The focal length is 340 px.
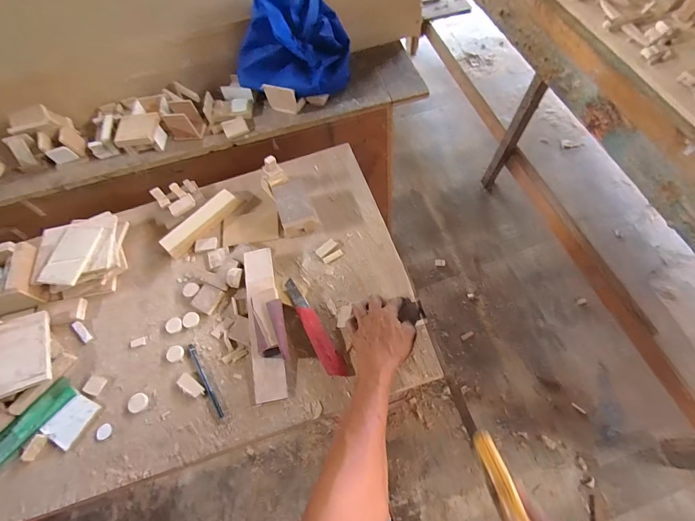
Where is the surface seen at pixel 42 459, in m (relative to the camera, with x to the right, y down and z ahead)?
(-0.464, 0.304, 0.524)

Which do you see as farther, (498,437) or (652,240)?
(652,240)

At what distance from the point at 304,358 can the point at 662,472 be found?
1249 millimetres

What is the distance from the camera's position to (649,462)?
3.522 ft

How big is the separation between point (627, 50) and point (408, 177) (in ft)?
2.98

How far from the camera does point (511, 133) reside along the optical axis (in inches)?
53.15

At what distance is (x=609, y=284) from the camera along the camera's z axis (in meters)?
1.14

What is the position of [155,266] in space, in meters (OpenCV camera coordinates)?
(-0.375, 0.012, 0.673)

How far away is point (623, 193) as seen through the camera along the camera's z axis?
1.49 metres

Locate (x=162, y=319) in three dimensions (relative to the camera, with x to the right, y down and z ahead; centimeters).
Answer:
(-33.0, 10.6, 61.5)

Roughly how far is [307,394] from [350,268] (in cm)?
22.7

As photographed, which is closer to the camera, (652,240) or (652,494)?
(652,494)

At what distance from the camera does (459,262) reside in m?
1.45

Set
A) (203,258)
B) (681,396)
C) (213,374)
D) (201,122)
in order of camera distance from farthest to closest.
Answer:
(681,396)
(201,122)
(203,258)
(213,374)

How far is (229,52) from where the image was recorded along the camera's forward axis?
0.86 metres

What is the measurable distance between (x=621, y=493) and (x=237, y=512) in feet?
3.89

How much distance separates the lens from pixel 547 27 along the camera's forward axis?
1.01m

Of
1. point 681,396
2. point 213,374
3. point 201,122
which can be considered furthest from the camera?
point 681,396

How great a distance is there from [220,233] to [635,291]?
1.52m

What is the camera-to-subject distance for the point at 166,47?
0.81 meters

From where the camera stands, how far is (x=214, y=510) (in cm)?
111.1

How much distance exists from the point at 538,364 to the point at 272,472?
3.310 ft
